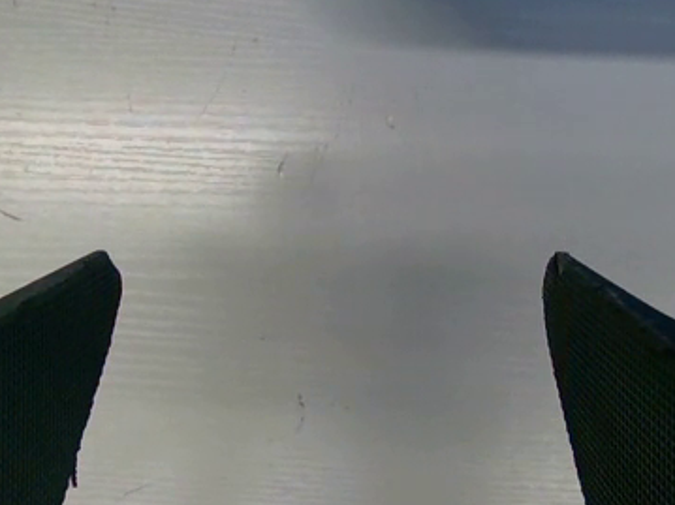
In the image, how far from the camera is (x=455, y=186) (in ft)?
1.049

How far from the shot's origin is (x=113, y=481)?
1.051 feet

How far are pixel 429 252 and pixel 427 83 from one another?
73 mm

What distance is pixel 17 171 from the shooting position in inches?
12.01

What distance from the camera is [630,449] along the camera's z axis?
102 millimetres

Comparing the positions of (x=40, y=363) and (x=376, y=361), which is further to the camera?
(x=376, y=361)

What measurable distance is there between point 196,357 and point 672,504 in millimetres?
250

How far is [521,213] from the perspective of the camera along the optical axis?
1.059 feet

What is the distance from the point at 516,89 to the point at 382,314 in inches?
4.51

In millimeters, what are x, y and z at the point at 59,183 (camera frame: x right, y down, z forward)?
(-115, -29, 307)

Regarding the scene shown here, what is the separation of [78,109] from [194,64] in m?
0.052

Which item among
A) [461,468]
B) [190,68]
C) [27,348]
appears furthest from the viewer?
[461,468]

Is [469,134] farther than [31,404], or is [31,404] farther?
[469,134]

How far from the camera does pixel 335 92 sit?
0.312m

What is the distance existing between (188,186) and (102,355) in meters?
0.178

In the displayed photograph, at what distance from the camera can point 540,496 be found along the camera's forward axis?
1.102 ft

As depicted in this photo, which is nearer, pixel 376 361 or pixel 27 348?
pixel 27 348

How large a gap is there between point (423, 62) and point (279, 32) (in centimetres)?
6.4

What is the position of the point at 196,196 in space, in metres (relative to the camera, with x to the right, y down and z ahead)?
(-0.059, -0.024, 0.312)

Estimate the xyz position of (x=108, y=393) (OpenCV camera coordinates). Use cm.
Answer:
(-9.5, 5.8, 31.7)

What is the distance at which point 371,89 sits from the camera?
31.3 centimetres

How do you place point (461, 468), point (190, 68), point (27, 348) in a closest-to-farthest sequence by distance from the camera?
point (27, 348)
point (190, 68)
point (461, 468)

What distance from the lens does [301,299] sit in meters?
0.319
